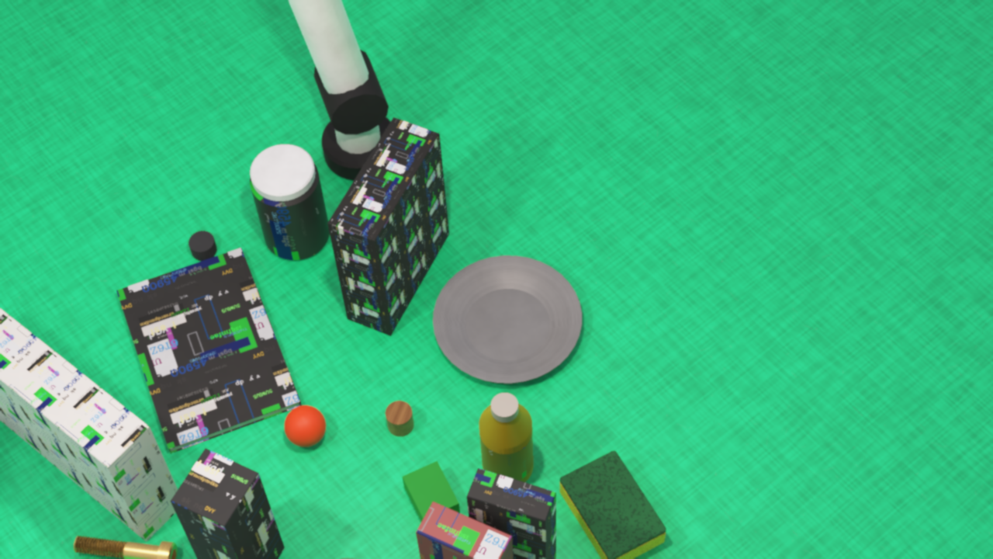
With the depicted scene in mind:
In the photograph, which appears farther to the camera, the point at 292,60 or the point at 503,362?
the point at 292,60

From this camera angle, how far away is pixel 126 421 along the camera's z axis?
1.74 metres

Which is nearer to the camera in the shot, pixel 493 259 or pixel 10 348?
pixel 10 348

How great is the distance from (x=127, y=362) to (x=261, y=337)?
167 mm

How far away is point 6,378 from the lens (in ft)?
5.82

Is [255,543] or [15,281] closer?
[255,543]

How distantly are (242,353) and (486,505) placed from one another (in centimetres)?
44.8

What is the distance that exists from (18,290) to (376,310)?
469 millimetres

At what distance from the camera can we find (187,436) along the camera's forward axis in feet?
6.34

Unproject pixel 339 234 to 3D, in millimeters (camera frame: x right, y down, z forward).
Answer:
(-178, -52, 1859)

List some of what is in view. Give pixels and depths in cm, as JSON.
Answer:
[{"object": "book", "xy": [207, 350], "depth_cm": 199.5}, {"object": "jar", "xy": [289, 202], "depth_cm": 197.1}]

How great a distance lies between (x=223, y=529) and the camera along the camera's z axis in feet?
5.50

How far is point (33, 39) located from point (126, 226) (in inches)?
14.25

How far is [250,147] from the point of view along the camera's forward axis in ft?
7.14

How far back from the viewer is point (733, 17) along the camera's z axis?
227.4cm

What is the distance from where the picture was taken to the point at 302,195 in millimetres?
1975

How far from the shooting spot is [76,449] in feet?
5.77

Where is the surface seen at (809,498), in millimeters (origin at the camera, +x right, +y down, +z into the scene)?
(360, 251, 1879)
